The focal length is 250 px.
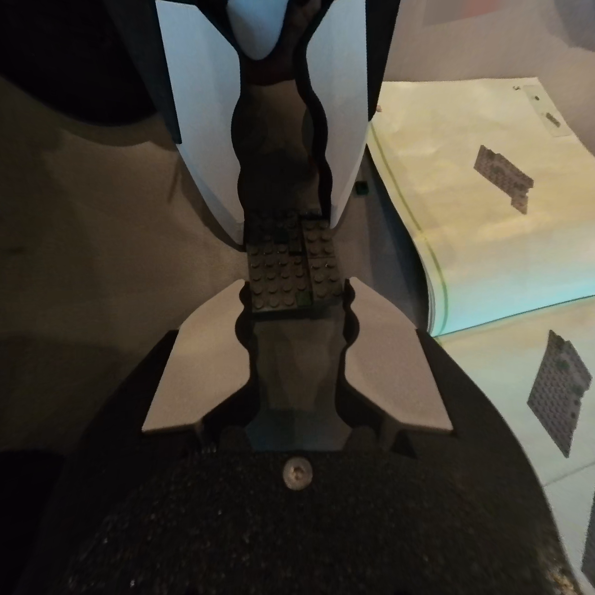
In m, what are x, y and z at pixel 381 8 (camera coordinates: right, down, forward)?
(0.032, -0.111, 0.096)

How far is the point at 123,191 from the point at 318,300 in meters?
0.131

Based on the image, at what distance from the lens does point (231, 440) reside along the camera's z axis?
5.8 cm

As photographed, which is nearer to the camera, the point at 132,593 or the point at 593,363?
the point at 132,593

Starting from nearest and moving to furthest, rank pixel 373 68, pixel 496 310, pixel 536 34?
pixel 373 68, pixel 496 310, pixel 536 34

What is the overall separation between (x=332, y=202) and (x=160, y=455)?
5.04 inches

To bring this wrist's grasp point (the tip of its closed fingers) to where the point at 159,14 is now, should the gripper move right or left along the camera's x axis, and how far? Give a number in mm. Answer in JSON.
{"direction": "left", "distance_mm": 46}

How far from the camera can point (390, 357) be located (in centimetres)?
8.0

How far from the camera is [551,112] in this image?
8.08 inches

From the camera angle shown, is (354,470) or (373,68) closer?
(354,470)

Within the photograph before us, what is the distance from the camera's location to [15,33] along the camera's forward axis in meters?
0.135

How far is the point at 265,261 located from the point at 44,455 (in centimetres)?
14.0

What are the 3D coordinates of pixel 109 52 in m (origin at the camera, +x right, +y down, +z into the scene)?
(-0.106, -0.139, 0.141)

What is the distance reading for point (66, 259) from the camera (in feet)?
0.444

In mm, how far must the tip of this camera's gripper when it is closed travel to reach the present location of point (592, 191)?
222

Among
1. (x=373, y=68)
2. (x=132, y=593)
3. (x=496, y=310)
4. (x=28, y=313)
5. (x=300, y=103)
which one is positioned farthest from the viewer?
(x=300, y=103)

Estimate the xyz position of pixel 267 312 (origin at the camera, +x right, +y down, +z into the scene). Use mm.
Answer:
(-17, 9, 147)

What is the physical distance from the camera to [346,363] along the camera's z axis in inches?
3.07

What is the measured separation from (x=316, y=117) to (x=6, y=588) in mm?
231

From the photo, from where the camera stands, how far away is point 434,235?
151mm

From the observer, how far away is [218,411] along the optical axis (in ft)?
0.212

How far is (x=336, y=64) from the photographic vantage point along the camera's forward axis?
10.2cm

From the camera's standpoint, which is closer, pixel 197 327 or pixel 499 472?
pixel 499 472

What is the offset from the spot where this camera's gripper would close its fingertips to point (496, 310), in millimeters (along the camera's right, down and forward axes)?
(123, 16, 10)

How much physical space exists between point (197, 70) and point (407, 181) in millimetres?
134

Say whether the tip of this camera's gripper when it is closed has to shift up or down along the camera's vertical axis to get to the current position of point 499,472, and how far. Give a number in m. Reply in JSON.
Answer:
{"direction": "down", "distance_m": 0.046}
